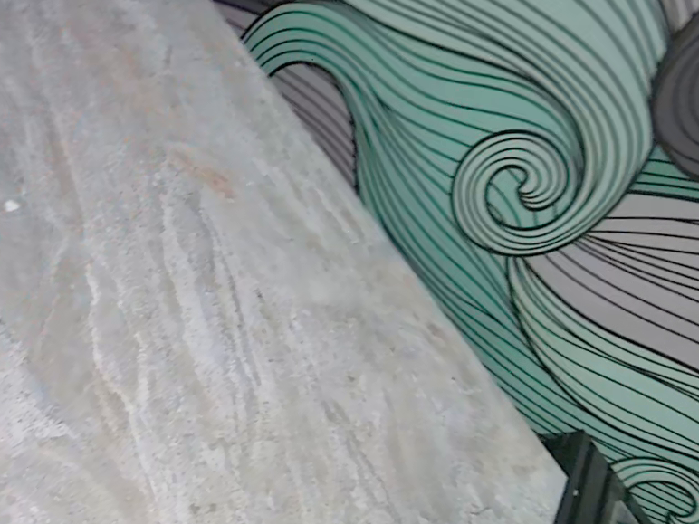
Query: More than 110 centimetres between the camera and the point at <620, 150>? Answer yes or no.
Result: no
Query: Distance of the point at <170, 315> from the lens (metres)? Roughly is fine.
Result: about 0.39 metres
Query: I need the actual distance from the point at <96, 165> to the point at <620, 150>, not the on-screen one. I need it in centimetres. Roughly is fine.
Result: about 42 centimetres
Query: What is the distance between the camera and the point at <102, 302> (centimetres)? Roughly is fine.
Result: about 35 centimetres
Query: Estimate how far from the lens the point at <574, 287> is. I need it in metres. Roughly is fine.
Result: about 0.66 metres
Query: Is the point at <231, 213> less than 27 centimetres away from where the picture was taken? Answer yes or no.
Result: no
